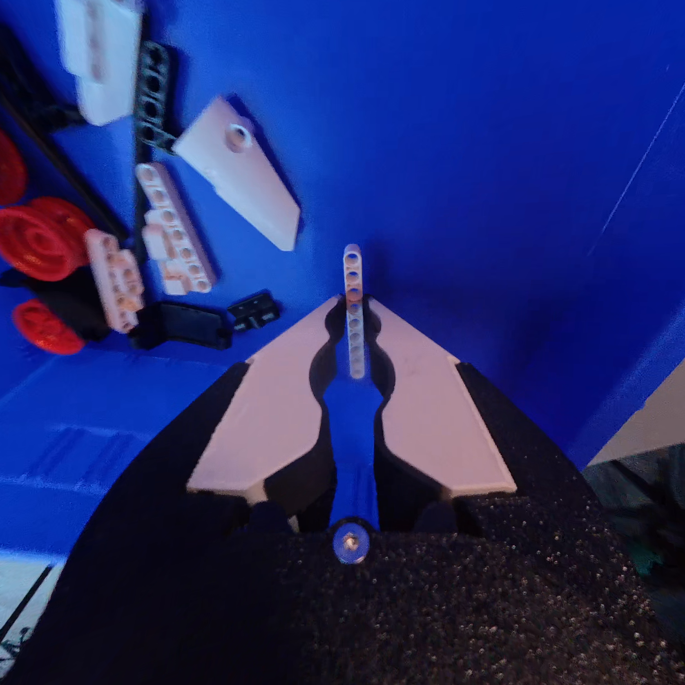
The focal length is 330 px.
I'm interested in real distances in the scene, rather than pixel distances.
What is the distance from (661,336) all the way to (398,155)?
113 mm

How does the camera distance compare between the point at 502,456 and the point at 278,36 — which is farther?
the point at 278,36

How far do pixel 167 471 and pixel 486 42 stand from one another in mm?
151

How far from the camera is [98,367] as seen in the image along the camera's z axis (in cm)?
19.3

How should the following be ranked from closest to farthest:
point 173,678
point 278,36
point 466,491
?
1. point 173,678
2. point 466,491
3. point 278,36

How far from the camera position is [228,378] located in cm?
9.3

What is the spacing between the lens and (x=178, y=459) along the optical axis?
2.83 inches

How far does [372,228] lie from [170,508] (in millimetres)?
121

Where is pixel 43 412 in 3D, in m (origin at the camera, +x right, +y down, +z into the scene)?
(-0.145, 0.034, 0.171)

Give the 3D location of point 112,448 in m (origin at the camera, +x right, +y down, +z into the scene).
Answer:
(-0.106, 0.049, 0.161)

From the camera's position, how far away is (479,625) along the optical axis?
44 mm

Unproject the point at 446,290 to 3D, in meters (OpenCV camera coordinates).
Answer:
(0.051, -0.025, 0.155)

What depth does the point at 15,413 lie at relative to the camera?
0.553 ft

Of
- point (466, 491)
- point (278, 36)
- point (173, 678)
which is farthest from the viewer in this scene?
point (278, 36)

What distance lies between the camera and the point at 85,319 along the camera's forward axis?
0.167 meters

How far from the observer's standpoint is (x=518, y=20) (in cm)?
9.7

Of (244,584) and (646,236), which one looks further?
(646,236)

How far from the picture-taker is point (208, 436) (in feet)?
0.251

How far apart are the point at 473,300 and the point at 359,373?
0.217 ft

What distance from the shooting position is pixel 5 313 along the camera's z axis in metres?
0.163

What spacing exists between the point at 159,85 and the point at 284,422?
0.412 feet

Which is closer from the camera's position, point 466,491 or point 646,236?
point 466,491

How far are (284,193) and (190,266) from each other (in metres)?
0.057
